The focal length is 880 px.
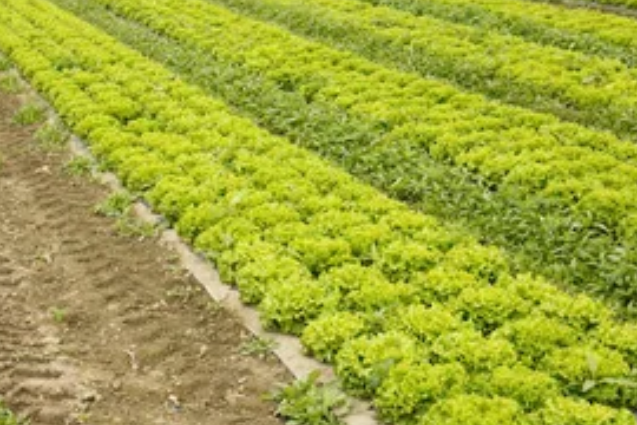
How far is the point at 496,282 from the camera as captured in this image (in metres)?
10.1

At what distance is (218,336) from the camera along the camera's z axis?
9.53 meters

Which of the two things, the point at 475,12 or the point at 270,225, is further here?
the point at 475,12

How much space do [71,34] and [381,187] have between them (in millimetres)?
12048

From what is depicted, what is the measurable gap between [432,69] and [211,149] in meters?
7.65

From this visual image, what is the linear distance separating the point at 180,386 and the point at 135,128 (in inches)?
293

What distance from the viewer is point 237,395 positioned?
8.51m

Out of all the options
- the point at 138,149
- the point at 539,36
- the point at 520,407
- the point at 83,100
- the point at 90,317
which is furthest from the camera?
the point at 539,36

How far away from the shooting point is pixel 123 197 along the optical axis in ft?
41.5

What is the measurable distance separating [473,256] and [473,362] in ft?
6.92

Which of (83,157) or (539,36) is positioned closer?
(83,157)

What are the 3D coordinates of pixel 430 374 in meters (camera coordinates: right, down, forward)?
(0.96, 1.42, 7.91)

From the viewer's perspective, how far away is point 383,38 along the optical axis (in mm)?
22168

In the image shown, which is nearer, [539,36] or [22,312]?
[22,312]

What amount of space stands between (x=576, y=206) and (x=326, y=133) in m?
4.60

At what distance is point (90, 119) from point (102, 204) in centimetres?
319

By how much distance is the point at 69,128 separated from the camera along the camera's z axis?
15.8 m

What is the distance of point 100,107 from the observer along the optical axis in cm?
1598

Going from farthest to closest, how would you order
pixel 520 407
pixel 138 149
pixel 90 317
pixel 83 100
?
pixel 83 100 > pixel 138 149 > pixel 90 317 > pixel 520 407

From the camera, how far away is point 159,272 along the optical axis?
1086 centimetres

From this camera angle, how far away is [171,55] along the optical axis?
20.6m

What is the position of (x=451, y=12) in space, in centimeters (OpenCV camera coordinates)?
(359, -552, 2544)

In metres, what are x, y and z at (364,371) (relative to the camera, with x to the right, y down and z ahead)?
(0.40, 1.46, 8.18)
